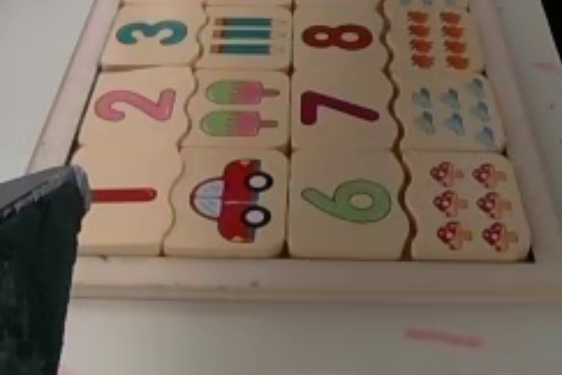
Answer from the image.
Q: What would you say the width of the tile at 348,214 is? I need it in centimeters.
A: 2.6cm.
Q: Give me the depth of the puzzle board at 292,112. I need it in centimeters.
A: 24.8cm.
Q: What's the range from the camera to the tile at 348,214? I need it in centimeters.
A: 21.7cm.
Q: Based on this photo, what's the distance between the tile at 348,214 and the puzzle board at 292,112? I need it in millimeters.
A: 41mm.
